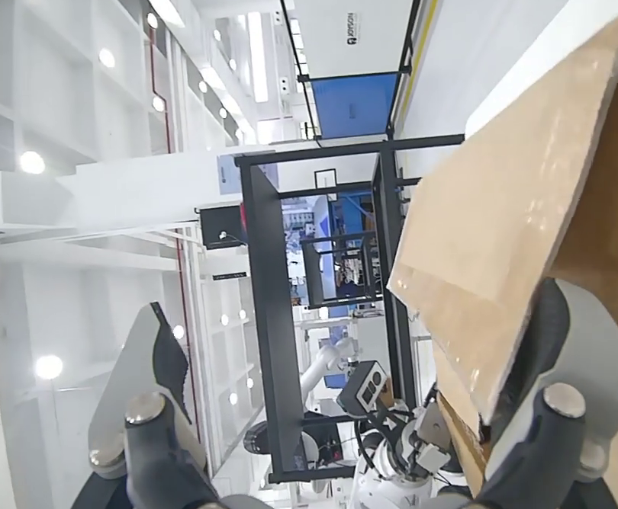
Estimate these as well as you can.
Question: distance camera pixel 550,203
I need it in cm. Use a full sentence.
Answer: Pixel 550,203 is at a depth of 9.4 cm.

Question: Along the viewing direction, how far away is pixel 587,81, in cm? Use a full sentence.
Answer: Along the camera's viewing axis, pixel 587,81 is 9.3 cm out.

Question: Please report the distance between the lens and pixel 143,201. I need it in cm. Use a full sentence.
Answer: In this image, the depth of pixel 143,201 is roughly 358.4 cm.

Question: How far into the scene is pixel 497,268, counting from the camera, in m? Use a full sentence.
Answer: The estimated depth of pixel 497,268 from the camera is 0.116 m.

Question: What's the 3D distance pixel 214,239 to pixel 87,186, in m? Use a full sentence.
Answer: As the crow flies, pixel 214,239 to pixel 87,186 is 1.226 m.

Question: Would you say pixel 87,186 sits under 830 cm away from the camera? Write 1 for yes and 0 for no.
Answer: 1

